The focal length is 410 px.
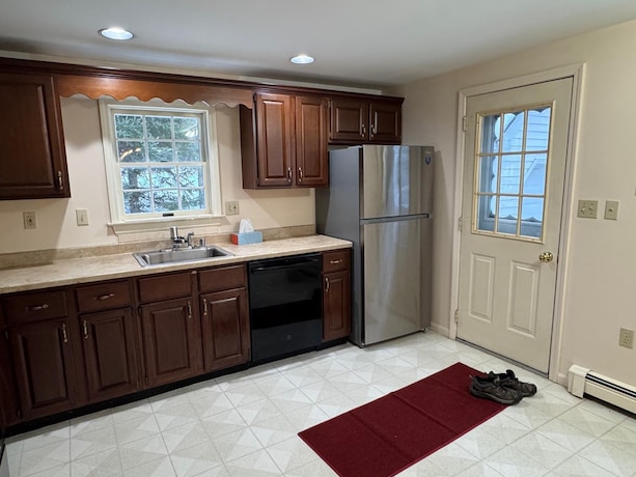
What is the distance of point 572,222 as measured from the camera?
2622 mm

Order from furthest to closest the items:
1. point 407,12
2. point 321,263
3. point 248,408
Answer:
point 321,263
point 248,408
point 407,12

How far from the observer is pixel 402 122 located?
12.6 feet

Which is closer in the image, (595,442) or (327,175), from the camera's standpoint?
(595,442)

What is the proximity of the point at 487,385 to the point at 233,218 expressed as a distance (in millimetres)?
2263

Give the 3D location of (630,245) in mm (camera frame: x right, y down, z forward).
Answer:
(1801, 39, 2366)

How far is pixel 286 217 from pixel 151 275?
4.62 ft

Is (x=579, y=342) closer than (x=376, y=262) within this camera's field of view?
Yes

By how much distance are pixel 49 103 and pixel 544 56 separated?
3127mm

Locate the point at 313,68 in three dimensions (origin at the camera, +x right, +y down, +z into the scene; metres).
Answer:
(-0.03, -1.32, 3.19)

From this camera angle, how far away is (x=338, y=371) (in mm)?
2993

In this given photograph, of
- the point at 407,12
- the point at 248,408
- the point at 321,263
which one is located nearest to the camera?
the point at 407,12

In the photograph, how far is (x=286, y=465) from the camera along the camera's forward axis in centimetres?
204

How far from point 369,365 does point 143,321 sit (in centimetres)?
164

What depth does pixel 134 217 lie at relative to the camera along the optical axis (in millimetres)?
3070

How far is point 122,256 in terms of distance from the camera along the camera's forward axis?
9.55 feet

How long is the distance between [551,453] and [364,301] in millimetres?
1591

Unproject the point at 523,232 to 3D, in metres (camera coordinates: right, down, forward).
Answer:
(1.46, -0.04, 2.92)

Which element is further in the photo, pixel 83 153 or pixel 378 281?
pixel 378 281

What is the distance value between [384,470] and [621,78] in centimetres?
250

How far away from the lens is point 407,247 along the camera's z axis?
3.42 metres

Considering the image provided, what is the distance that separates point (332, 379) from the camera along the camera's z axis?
2.89 m

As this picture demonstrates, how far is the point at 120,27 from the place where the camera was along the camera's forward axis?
7.29 ft
